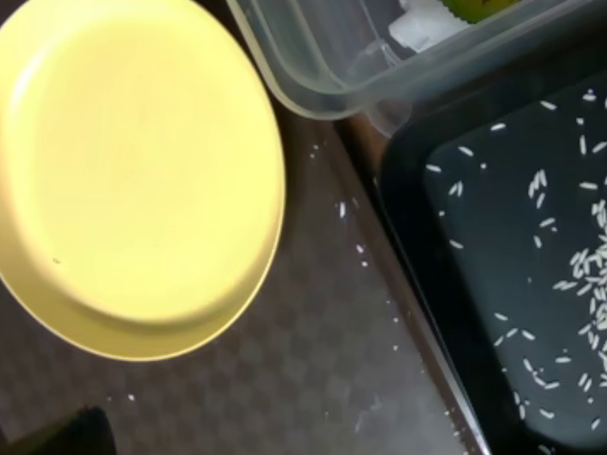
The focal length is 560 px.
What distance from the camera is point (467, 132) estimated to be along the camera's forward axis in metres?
0.233

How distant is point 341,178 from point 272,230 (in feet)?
0.137

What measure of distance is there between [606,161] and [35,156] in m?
0.289

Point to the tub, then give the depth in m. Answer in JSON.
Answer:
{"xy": [265, 35], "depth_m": 0.161}

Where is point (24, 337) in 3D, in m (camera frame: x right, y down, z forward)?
(-0.162, 0.066, 0.348)

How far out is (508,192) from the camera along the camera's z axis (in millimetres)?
230

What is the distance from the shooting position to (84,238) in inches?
12.56

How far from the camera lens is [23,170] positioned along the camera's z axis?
1.073 feet

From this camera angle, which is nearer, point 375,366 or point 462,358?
point 462,358

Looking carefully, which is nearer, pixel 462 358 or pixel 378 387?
pixel 462 358

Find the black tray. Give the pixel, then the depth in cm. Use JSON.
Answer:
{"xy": [455, 242], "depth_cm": 24.1}

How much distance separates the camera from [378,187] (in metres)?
0.250

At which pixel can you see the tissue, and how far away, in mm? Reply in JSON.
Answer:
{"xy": [426, 17], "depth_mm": 199}

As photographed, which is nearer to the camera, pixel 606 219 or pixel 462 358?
pixel 606 219

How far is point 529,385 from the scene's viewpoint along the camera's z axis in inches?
9.28

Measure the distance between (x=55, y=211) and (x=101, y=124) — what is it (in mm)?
58

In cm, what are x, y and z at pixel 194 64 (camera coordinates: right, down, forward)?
(-5.1, -7.8, 27.9)

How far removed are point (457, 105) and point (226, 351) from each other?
0.556 feet

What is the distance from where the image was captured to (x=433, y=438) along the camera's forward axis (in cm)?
25.6

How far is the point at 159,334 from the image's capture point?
305mm
